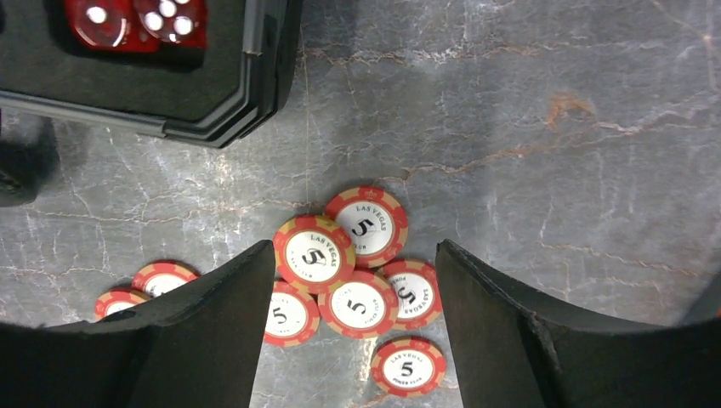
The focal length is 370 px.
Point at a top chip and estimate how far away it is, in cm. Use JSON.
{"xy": [364, 208], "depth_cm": 16.4}
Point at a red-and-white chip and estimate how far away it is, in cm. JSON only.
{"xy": [293, 314], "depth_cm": 18.5}
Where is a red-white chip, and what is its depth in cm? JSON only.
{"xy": [163, 275], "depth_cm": 17.9}
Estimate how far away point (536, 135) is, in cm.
15.3
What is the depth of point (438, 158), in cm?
15.8
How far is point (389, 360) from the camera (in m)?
0.194
